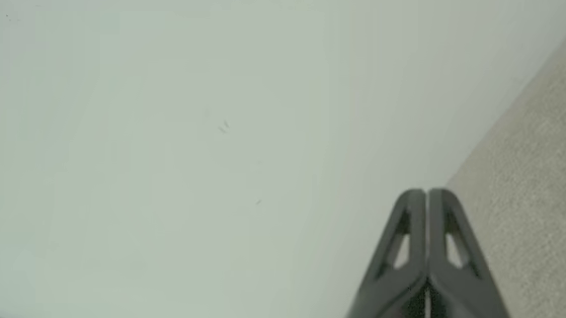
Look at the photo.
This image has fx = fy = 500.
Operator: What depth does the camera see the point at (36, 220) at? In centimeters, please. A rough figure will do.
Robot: 96 cm
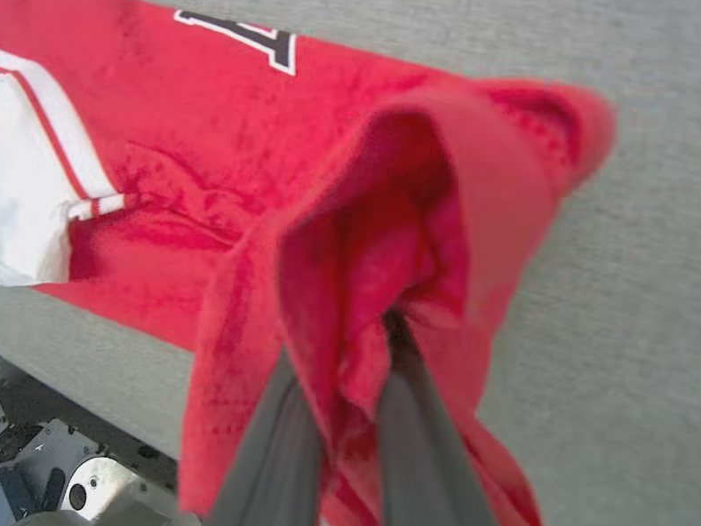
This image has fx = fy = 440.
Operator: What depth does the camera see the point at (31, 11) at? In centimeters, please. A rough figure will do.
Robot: 22 cm
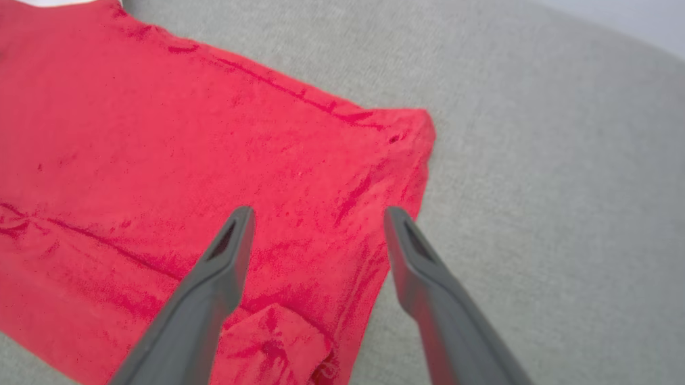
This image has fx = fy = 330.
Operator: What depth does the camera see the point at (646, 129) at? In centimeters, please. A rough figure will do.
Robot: 27 cm
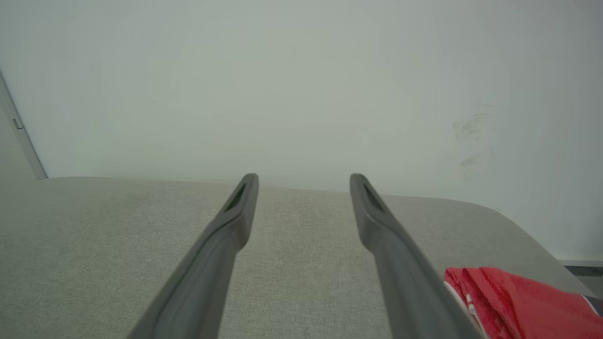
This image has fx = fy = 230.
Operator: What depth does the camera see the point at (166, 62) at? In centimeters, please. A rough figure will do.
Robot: 60 cm
